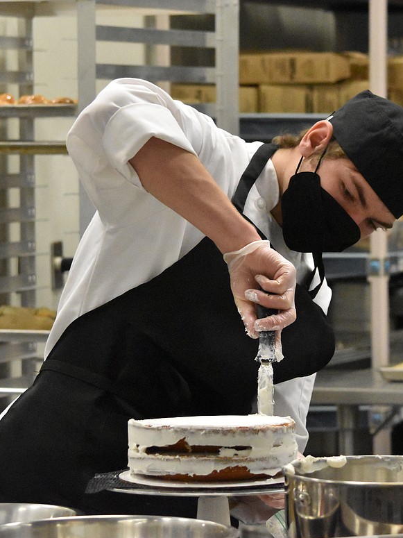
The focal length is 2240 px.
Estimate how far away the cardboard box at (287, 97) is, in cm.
782.4
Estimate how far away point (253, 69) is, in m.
7.891
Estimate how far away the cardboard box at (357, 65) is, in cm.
790.2
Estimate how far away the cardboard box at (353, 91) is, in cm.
776.2
